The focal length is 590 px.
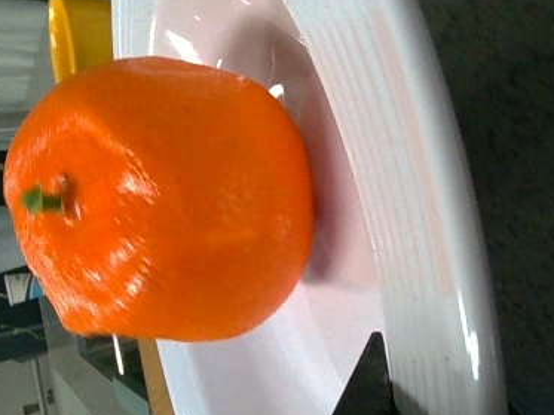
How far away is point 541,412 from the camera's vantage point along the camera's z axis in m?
0.17

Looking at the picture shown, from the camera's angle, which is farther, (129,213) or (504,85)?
(504,85)

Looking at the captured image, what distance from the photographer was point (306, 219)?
5.64 inches

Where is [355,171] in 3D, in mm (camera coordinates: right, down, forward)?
(11, -5, 78)

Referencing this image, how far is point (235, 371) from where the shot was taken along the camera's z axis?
211 mm

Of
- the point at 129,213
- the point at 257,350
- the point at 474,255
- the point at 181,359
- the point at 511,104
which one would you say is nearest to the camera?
the point at 474,255

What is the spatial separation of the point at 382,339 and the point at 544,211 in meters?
0.09

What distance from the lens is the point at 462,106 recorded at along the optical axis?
0.18 m

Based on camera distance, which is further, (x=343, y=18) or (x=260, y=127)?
(x=260, y=127)

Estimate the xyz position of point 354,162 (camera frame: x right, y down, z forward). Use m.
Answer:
(0.010, -0.006, 0.078)

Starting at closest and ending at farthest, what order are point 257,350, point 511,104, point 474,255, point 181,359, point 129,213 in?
1. point 474,255
2. point 129,213
3. point 511,104
4. point 257,350
5. point 181,359

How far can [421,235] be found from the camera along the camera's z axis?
65 millimetres

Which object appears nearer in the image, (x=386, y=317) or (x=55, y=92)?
(x=386, y=317)

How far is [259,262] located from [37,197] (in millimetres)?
49

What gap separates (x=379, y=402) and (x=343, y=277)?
0.260ft

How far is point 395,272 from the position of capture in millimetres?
73

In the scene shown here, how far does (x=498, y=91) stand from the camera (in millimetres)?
164

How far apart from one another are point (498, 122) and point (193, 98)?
0.09m

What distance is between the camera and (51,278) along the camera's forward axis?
0.449 ft

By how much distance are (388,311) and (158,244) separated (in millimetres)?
58

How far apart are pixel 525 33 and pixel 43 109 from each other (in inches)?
4.75

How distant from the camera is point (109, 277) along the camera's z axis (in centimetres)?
12.6

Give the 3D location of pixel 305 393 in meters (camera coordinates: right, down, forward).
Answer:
(0.009, 0.058, 0.185)
